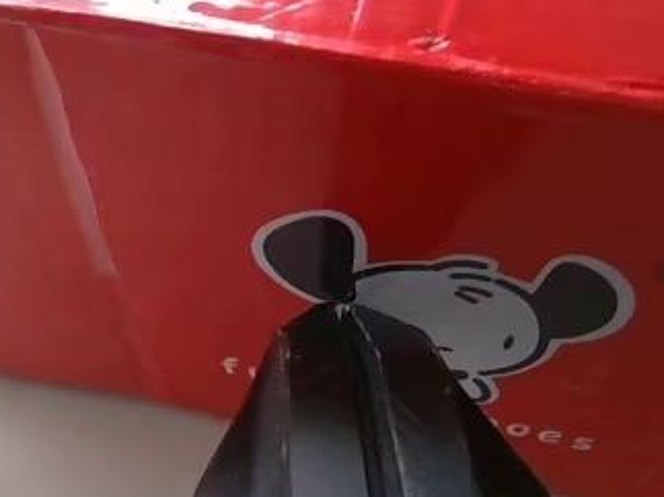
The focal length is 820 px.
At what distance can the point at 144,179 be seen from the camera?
0.277 ft

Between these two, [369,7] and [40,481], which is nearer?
[369,7]

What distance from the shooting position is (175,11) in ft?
0.229

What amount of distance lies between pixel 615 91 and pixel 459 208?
0.69 inches

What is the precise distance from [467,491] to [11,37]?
56 mm

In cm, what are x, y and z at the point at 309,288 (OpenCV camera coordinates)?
(-0.3, 0.5, 9.5)

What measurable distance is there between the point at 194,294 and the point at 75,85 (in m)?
0.034

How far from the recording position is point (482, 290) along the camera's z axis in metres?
0.089

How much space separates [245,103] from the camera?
74 mm

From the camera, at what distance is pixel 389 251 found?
0.086 meters

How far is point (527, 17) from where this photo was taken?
0.071 m

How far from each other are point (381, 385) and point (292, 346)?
0.037 ft

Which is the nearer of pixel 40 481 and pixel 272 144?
pixel 272 144

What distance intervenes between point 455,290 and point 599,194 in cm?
2.1

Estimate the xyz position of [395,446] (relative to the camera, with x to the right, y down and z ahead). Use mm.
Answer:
(5, 16, 66)

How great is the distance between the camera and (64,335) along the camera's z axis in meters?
0.117

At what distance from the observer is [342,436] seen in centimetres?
6.8

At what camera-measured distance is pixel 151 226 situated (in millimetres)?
91

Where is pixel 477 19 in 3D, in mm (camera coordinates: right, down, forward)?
(12, -19, 71)
